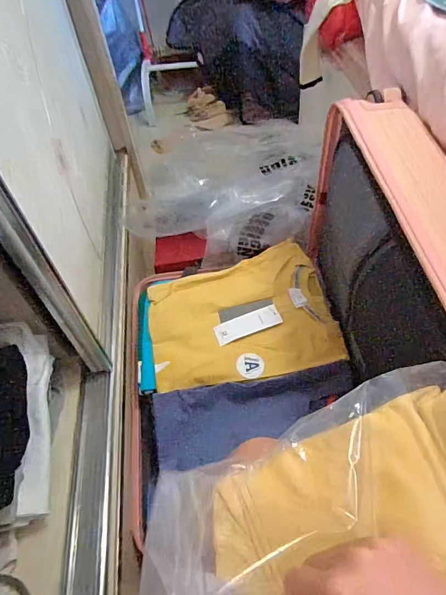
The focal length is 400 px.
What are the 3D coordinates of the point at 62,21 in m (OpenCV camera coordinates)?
(-0.327, -0.561, 0.869)

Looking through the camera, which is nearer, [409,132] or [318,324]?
[409,132]

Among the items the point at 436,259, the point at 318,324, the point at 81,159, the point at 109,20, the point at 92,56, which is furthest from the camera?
the point at 109,20

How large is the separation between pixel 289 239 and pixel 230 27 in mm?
1238

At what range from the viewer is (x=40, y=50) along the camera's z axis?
0.69 m

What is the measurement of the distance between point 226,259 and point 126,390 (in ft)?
1.16

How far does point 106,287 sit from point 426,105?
61.1cm

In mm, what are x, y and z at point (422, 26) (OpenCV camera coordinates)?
(311, -417, 627)

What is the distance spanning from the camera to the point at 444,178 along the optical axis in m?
0.50

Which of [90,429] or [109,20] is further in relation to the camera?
[109,20]

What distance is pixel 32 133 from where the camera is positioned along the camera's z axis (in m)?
0.58

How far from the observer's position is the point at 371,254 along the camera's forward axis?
1.756 ft

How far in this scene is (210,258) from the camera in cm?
86.8

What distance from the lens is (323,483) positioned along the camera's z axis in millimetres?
323

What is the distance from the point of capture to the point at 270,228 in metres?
0.89

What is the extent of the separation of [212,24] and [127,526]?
5.824 feet

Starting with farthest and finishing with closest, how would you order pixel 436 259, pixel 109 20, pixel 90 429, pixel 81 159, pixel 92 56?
pixel 109 20 → pixel 92 56 → pixel 81 159 → pixel 90 429 → pixel 436 259

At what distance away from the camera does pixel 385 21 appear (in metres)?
0.70

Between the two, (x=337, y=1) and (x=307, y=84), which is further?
(x=307, y=84)

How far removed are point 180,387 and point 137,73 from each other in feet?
5.10

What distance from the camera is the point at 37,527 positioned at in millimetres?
530

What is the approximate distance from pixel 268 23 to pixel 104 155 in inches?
41.76

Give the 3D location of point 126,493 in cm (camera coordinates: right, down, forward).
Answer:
(-14.4, 29.7, 58.7)
